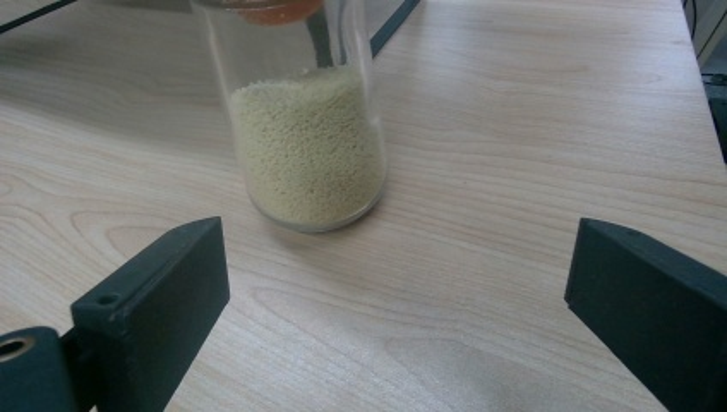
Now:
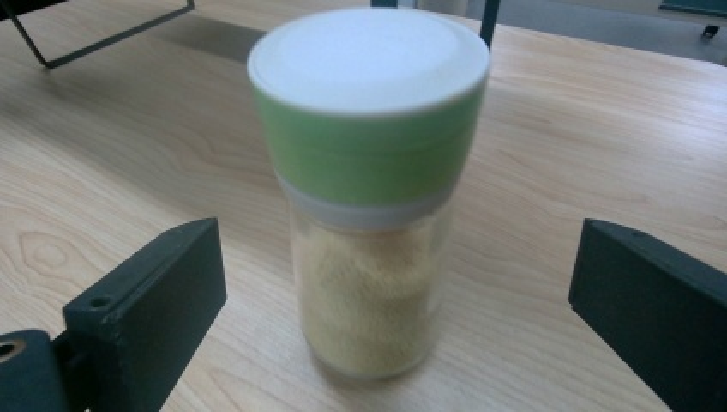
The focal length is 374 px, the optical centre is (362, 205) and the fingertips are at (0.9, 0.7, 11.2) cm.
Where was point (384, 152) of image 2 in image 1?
out of view
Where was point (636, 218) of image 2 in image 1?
[578, 84]
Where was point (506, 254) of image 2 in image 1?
[453, 126]
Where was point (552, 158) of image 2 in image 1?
[496, 49]
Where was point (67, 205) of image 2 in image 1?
[10, 146]
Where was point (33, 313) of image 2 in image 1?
out of view
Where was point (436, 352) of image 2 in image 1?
[386, 208]
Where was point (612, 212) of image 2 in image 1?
[553, 81]
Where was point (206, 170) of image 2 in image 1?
[152, 101]
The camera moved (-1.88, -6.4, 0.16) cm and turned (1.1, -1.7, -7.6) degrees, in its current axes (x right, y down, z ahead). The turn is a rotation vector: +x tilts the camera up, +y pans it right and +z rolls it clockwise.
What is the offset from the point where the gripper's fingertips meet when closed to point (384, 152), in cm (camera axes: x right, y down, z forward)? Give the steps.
In image 1: out of view, so can't triangulate
Estimated depth ≈ 9.9 cm
Right of the camera = (x - centre x) · depth / focal length = (384 - 362) · 9.9 / 374 = 0.6 cm
Down from the camera = (y - centre y) · depth / focal length = (152 - 205) · 9.9 / 374 = -1.4 cm
From the fingertips = (right, down, depth) - fingertips = (0.6, -1.4, 9.9) - (0.9, 0.7, 11.2) = (-0.3, -2.1, -1.3) cm
Would the fingertips close on that exact spot? no
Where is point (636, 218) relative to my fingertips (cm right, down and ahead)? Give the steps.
In image 1: (578, 84)
Lens distortion: small
With the camera's turn undone = (578, 84) rotated by (-1.1, 1.7, 7.6) degrees = (606, 120)
Disparity in y = 120 - 218 = -98 px
Pixels from centre = 120 - 205 = -85 px
Depth = (focal length · move down - pixels from centre · move ahead) / disparity = (374 · (-6.4) - (-85) · 0.16) / (-98) = (-2393.6 - (-13.6)) / (-98) = -2380 / (-98) = 24.3 cm
Right of the camera ≈ 18.0 cm
Down from the camera ≈ 0.9 cm
From the fingertips = (right, down, depth) - fingertips = (18.0, 0.9, 24.3) - (0.9, 0.7, 11.2) = (17.1, 0.2, 13.1) cm
Would the fingertips close on that exact spot? no
